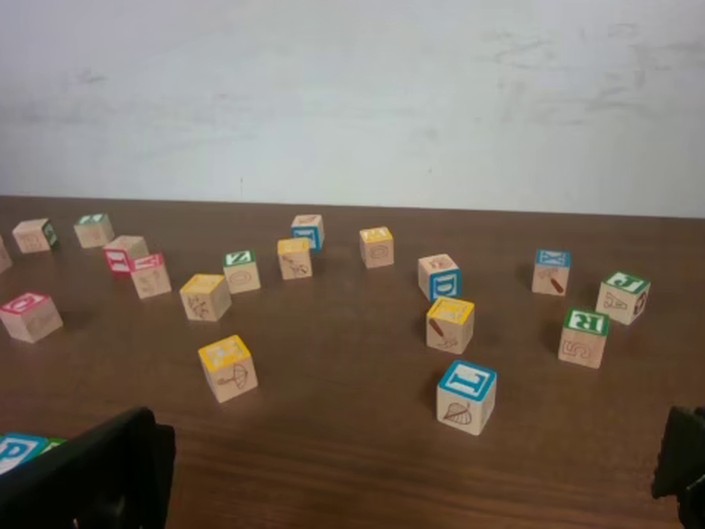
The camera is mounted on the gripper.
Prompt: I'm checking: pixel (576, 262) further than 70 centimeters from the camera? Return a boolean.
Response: False

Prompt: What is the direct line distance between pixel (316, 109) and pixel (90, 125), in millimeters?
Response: ~341 millimeters.

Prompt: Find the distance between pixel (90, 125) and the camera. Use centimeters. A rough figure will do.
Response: ~71 centimeters.

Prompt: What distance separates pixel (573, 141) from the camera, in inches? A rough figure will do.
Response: ~22 inches.

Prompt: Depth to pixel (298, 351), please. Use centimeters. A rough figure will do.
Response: ~40 centimeters.

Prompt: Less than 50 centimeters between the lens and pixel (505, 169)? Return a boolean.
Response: False

